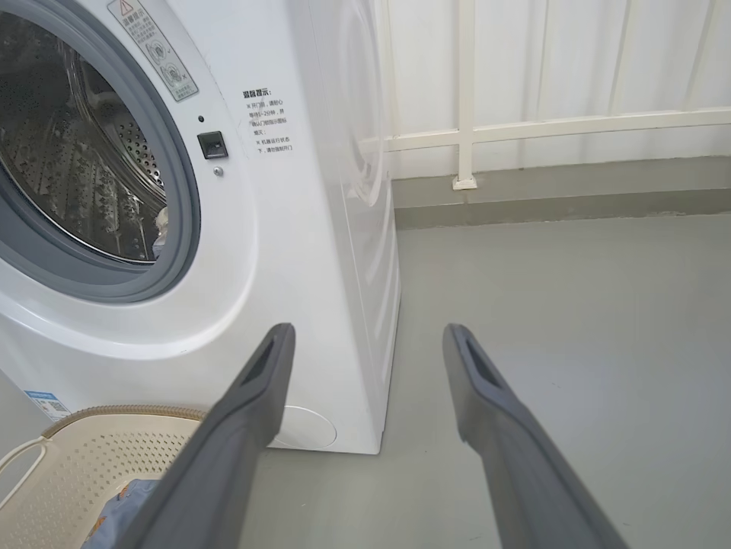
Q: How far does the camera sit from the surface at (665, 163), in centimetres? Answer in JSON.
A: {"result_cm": 107.5}
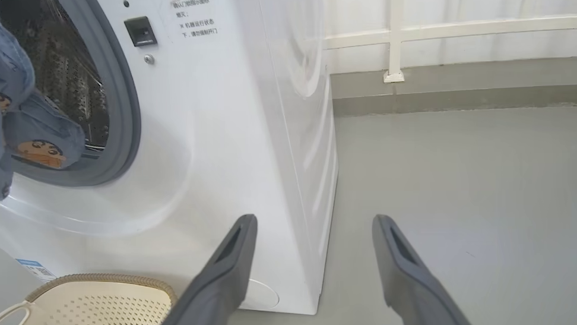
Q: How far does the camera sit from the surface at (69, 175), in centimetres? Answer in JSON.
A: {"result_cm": 39.1}
